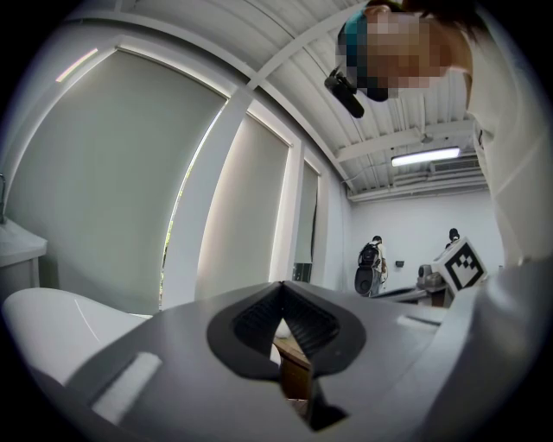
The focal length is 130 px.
**Point (174, 122) is how far from the camera?
A: 1.9 metres B: 0.7 metres C: 0.4 metres D: 1.1 metres**
B

**Range to point (366, 236)?
A: 1.5 metres B: 2.6 metres**
B

**Let me know the depth of point (244, 272).
A: 1.1 metres B: 0.6 metres**
A

**Please report the distance between the lens and point (187, 294).
A: 0.6 metres B: 0.4 metres**
A

**How far into the scene is point (297, 220), counting from the camera?
A: 0.7 metres B: 1.4 metres C: 0.2 metres D: 0.4 metres**
B

**How far is point (282, 199) from where the picture was taken?
A: 0.4 metres B: 3.0 metres C: 1.5 metres D: 0.7 metres**
C

**How far off is point (342, 106) from whoever took this picture?
A: 0.4 metres B: 0.7 metres C: 1.2 metres**
C

**How far are point (244, 272) and point (187, 294) from each other?
A: 0.5 metres B: 0.9 metres C: 2.8 metres D: 1.6 metres**
A

